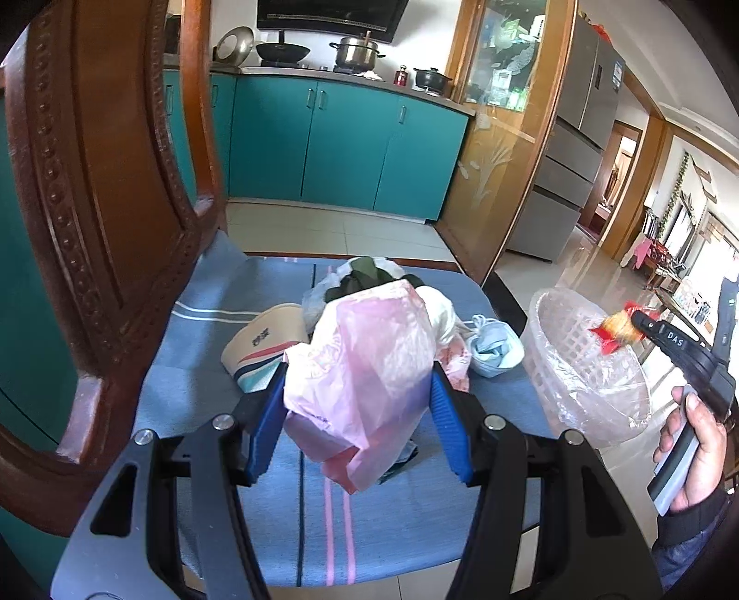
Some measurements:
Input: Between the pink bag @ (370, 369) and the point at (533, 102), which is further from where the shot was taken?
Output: the point at (533, 102)
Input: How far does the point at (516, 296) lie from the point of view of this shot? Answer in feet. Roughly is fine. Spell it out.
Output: four feet
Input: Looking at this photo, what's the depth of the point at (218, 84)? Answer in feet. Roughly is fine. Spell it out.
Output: three feet
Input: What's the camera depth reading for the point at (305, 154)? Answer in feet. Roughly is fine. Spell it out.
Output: four feet
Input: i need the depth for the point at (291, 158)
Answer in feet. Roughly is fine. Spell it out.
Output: four feet
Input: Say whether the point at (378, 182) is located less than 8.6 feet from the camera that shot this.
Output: yes
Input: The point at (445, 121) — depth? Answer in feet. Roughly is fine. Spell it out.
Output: four feet
